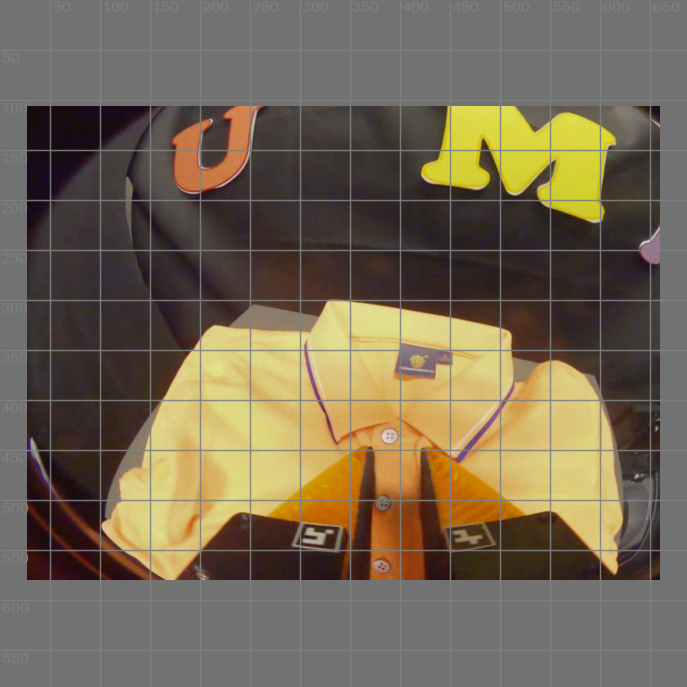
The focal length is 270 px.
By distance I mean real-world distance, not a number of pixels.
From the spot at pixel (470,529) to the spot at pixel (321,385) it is 5.9 inches.
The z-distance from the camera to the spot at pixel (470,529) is 2.2 inches.
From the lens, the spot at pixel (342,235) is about 21.3 inches away.
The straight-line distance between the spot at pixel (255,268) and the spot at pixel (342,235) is 10.5 inches.
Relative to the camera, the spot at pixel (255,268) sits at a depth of 26.5 inches.
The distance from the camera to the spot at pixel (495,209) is 15.3 inches.
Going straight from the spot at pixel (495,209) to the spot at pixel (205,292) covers 33.0 inches.
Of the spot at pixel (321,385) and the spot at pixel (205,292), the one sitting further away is the spot at pixel (205,292).
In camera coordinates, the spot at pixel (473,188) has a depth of 14.5 inches.
